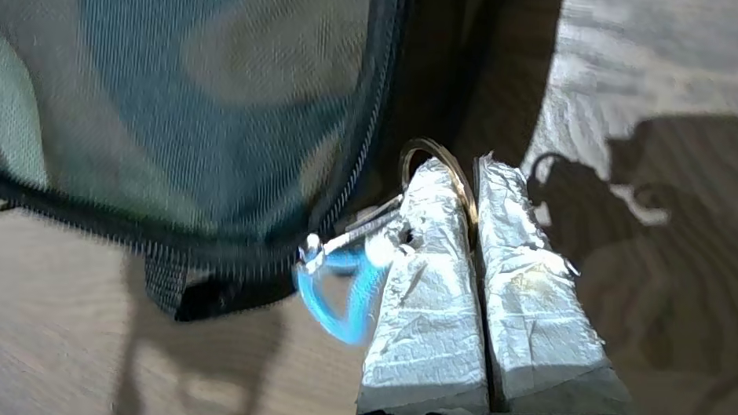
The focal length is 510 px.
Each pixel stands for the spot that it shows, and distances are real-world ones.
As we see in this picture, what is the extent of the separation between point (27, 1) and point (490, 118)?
19.8 centimetres

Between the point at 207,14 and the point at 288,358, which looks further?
the point at 288,358

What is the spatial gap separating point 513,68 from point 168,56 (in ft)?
0.58

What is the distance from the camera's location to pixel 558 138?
25.6 centimetres

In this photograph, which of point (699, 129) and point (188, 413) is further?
point (188, 413)

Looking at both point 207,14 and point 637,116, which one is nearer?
point 207,14

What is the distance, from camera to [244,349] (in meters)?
0.35

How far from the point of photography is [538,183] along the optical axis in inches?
10.34

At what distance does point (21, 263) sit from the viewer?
411mm

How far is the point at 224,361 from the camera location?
0.35 m

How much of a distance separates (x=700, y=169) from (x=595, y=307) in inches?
3.48

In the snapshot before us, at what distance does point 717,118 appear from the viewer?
22.6 centimetres

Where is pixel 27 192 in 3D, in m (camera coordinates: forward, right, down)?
(0.170, -0.107, -0.005)

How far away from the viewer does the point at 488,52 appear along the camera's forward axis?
26.2cm

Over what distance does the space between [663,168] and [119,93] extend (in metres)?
0.23

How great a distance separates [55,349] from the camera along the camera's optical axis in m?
0.41

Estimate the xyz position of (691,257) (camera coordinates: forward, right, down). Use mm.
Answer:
(239, 162, 25)
